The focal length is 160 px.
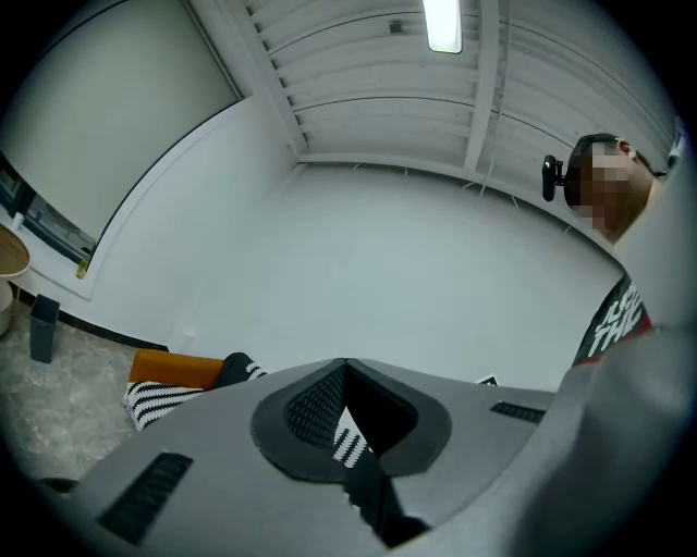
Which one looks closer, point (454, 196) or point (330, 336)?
point (330, 336)

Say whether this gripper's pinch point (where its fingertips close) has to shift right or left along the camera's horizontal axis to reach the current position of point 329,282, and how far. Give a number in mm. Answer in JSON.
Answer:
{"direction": "left", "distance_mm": 127}

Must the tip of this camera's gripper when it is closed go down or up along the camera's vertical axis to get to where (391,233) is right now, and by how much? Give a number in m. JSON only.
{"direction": "up", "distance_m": 0.386}

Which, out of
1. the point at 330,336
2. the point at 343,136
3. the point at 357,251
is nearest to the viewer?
the point at 330,336

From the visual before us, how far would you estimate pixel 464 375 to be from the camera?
727 mm

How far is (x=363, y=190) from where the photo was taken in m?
1.39

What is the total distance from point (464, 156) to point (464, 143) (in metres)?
0.12

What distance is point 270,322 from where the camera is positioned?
40.85 inches

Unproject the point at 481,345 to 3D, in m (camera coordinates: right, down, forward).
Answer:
(0.792, 0.395, 0.769)

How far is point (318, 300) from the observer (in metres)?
1.05

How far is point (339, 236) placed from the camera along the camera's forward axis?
1.23 metres

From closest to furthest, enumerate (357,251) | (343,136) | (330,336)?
1. (330,336)
2. (357,251)
3. (343,136)

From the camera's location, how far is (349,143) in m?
1.43

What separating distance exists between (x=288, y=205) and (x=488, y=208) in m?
1.85

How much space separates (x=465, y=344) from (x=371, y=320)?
576 millimetres

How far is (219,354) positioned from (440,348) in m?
1.51

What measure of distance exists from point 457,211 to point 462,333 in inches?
37.65

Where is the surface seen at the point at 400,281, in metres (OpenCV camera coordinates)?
(0.335, 0.017, 1.013)

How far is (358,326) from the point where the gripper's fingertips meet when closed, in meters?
0.87

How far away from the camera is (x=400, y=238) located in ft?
3.71

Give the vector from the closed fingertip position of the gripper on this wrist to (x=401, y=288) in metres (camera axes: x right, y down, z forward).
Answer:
(0.328, 0.011, 0.882)

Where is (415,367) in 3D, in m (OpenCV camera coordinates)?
(0.374, 0.488, 0.801)

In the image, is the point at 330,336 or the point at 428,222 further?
the point at 428,222

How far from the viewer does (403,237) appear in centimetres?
113.0

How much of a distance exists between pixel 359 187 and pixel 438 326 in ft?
4.35

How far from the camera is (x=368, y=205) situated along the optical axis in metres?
1.31

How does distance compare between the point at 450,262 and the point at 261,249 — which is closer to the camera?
the point at 450,262
